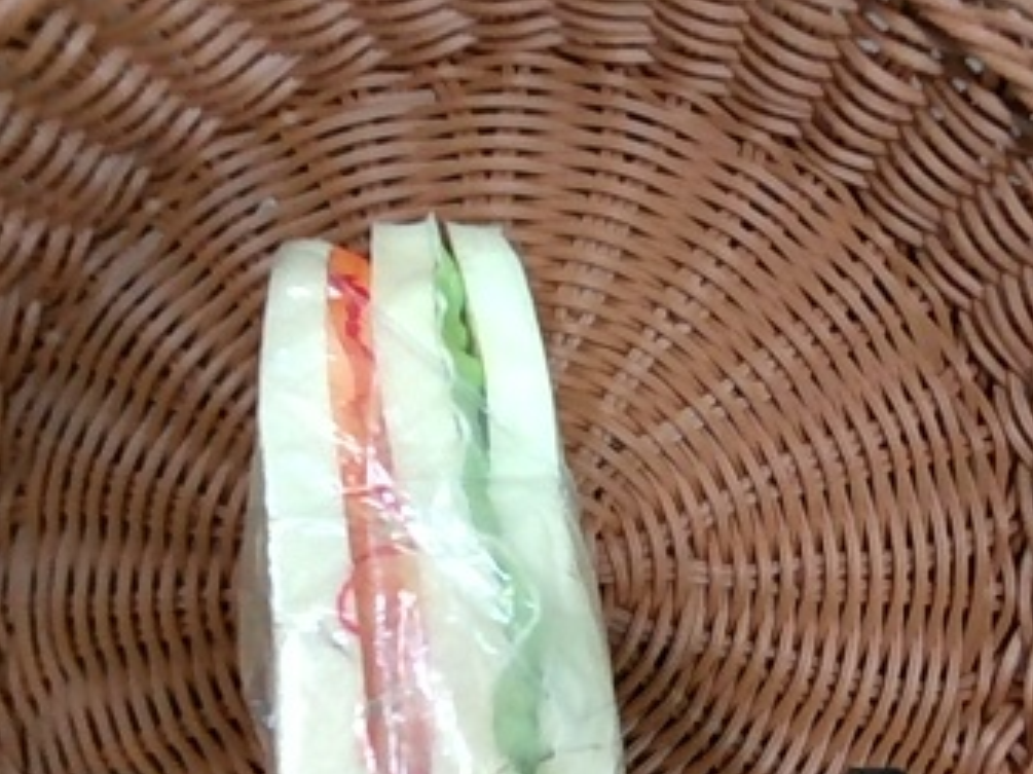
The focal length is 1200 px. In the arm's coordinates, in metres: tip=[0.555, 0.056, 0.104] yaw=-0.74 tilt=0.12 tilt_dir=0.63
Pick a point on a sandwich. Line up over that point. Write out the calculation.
Sandwich: at (427, 676)
Spot straight below the gripper: (485, 729)
Error right in the picture ≈ -0.008 m
Error up in the picture ≈ 0.006 m
Picture right, in the arm's axes = (cos(yaw), sin(yaw)) = (cos(-0.74), sin(-0.74)) = (0.738, -0.674)
Picture up, in the arm's axes = (-sin(yaw), cos(yaw)) = (0.674, 0.738)
Move = error right * picture right + error up * picture up = -0.008 * (0.738, -0.674) + 0.006 * (0.674, 0.738) = (-0.002, 0.010) m
Goal = tip + move = (0.555, 0.056) + (-0.002, 0.010) = (0.553, 0.066) m
Length of the move = sqrt((-0.002)^2 + 0.010^2) = 0.010 m
Lined up before moving (within 0.02 m)? 0.010 < 0.02, so yes
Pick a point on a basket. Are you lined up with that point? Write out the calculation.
Basket: at (935, 368)
Spot straight below the gripper: (485, 729)
Error right in the picture ≈ 0.095 m
Error up in the picture ≈ 0.043 m
Picture right, in the arm's axes = (cos(yaw), sin(yaw)) = (cos(-0.74), sin(-0.74)) = (0.738, -0.674)
Picture up, in the arm's axes = (-sin(yaw), cos(yaw)) = (0.674, 0.738)
Move = error right * picture right + error up * picture up = 0.095 * (0.738, -0.674) + 0.043 * (0.674, 0.738) = (0.099, -0.032) m
Goal = tip + move = (0.555, 0.056) + (0.099, -0.032) = (0.654, 0.024) m
Length of the move = sqrt(0.099^2 + (-0.032)^2) = 0.104 m
Lined up (within 0.02 m)? 0.104 >= 0.02, so no
